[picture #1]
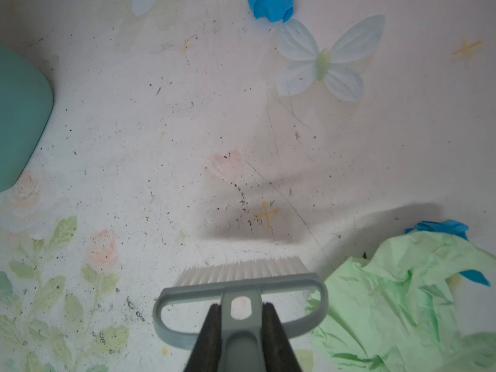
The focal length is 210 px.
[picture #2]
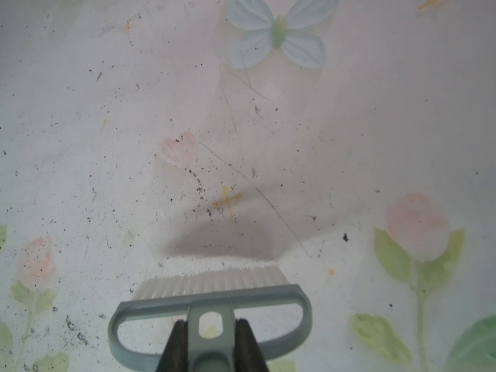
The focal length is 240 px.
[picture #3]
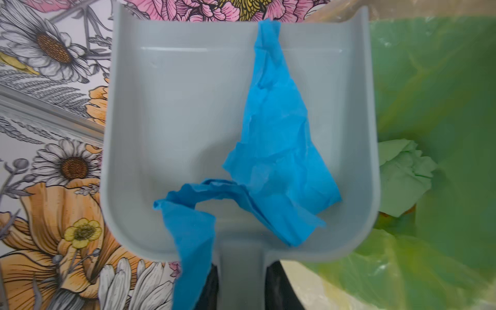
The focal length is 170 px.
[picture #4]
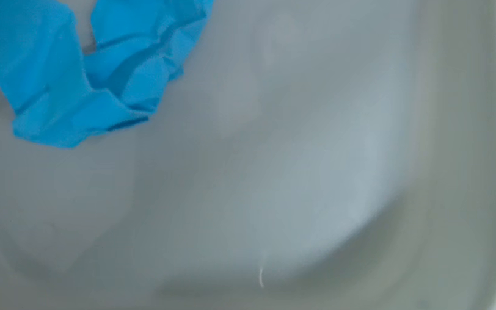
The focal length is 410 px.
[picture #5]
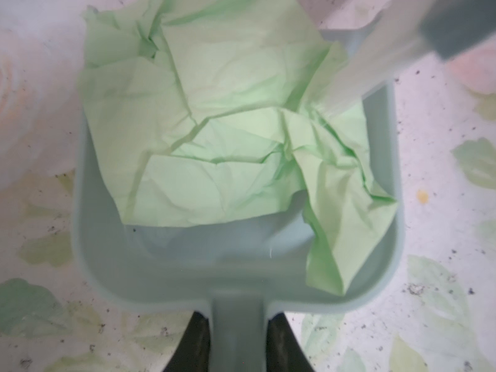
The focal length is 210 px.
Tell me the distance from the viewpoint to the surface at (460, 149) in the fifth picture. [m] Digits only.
0.134

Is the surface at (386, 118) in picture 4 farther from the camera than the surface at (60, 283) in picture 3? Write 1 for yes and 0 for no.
0

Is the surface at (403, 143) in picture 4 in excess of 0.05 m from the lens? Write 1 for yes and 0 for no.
1

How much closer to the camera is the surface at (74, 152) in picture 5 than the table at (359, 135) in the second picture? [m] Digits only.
0.093

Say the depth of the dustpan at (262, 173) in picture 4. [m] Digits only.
0.101

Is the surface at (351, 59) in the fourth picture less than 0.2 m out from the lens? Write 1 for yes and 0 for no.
1

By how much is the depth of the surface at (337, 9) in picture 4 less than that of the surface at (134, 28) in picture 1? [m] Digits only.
0.170

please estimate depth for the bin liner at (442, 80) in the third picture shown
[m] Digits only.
0.153

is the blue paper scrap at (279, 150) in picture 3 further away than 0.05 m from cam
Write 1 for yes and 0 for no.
1

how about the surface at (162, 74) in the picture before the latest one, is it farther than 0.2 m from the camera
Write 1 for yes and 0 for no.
0

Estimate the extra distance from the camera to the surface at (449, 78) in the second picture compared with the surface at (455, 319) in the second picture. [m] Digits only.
0.033

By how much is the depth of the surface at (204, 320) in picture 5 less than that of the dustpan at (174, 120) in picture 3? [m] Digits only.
0.031

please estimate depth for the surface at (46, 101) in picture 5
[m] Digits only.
0.121

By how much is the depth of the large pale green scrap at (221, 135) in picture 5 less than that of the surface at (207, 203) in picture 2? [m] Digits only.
0.133

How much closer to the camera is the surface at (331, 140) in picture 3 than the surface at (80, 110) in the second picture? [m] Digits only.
0.133

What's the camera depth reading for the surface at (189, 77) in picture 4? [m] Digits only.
0.097

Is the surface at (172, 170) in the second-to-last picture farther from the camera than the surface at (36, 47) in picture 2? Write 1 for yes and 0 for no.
0

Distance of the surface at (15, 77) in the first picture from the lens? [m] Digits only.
0.238

